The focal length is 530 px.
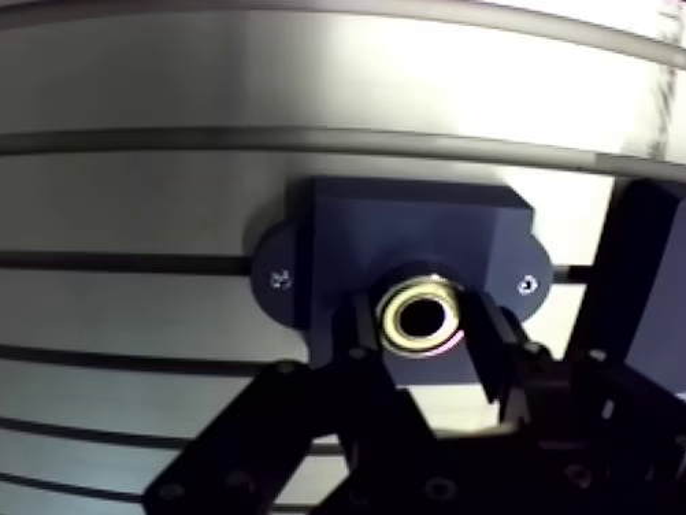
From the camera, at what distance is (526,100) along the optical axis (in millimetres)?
178

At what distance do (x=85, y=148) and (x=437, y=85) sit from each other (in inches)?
5.16

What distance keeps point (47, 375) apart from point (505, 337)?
0.671 ft

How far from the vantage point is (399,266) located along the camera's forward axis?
6.99 inches

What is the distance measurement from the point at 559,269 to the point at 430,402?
85 millimetres

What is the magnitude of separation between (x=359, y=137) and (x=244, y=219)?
0.052m

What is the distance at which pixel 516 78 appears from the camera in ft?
0.570

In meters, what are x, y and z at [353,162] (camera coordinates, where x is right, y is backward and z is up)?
(0.004, -0.185, 0.034)

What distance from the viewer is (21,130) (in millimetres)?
168

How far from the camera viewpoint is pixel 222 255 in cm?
19.7

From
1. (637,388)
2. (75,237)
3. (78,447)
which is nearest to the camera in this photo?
(637,388)

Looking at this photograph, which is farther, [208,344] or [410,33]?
[208,344]

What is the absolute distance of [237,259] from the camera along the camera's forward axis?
205 millimetres

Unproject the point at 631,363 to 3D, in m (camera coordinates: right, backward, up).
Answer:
(0.143, -0.227, -0.052)

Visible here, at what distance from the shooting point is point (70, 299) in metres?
0.201

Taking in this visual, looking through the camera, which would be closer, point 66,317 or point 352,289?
point 352,289

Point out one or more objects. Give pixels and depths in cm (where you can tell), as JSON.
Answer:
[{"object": "dark blue housing", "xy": [410, 236], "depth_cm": 17.3}, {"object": "brass-coloured ring bearing", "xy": [423, 315]}]

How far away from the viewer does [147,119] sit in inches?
6.75
